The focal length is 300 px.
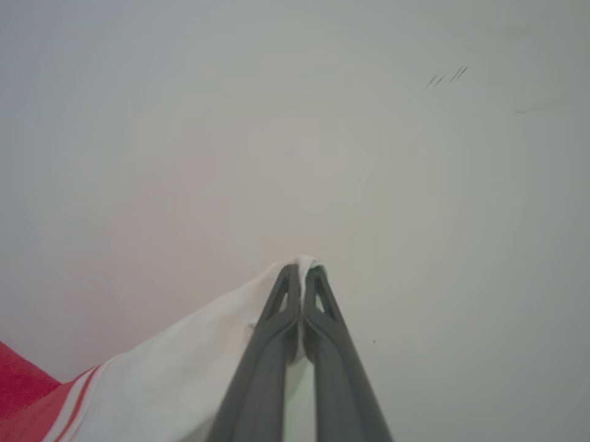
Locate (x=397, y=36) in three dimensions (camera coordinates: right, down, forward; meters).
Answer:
(0.100, -0.181, 0.295)

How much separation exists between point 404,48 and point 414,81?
0.035 m

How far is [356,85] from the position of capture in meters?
0.297

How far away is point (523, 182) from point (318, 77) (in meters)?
0.234

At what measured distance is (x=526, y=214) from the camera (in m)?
0.305

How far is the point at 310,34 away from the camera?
12.48 inches

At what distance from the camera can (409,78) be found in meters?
0.290

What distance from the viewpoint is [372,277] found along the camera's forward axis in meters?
0.328

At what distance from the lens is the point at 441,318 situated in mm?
320

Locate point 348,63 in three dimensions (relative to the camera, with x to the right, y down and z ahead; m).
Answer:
(0.054, -0.159, 0.305)

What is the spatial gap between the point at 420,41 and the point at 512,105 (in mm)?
112

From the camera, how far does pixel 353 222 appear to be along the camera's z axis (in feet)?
1.065

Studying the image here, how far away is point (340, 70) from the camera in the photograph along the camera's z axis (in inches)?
12.00

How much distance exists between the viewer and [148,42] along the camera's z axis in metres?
0.365

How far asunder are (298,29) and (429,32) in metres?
0.131

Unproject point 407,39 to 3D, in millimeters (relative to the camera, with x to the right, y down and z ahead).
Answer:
(110, -177, 293)
